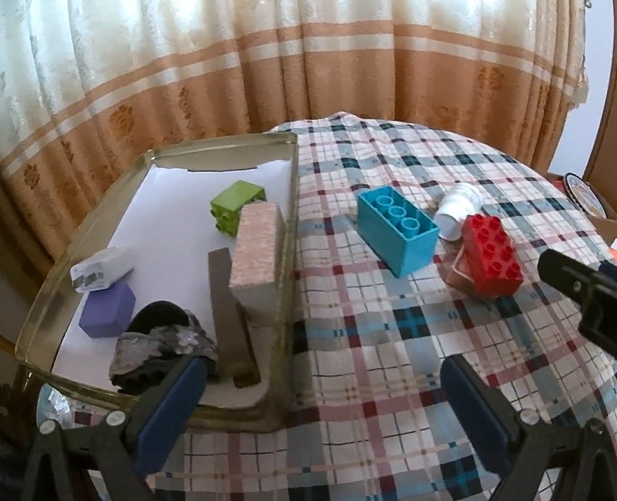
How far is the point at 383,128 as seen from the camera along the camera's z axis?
1.298 ft

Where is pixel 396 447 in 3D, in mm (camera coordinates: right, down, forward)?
(46, 103, 118)

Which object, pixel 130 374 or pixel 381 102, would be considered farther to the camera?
pixel 381 102

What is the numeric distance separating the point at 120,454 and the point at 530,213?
1.196 ft

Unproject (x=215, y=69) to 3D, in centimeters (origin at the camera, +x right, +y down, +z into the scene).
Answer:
(-20.2, -39.4, 49.9)

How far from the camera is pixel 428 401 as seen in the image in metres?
0.14

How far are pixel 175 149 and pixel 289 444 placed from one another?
1.097 ft

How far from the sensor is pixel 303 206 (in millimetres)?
280

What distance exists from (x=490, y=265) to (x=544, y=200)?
203 mm

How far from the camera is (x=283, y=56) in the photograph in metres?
0.48

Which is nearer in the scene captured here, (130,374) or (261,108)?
(130,374)

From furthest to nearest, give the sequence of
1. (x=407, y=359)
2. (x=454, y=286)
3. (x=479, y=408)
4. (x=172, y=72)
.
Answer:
(x=172, y=72) → (x=454, y=286) → (x=407, y=359) → (x=479, y=408)

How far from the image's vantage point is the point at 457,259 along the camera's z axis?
0.19m

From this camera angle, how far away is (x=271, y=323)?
0.560 ft

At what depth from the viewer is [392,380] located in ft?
0.49

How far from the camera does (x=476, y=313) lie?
175mm

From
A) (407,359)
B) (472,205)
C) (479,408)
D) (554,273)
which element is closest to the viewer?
(479,408)

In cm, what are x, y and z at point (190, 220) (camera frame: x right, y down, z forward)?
(-11.5, -3.1, 26.1)

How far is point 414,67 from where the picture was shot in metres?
0.50

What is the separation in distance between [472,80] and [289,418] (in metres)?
0.80

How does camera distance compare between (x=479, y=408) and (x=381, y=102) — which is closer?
(x=479, y=408)

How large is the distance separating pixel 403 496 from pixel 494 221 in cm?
19.4

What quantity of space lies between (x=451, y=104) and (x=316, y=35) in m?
0.40
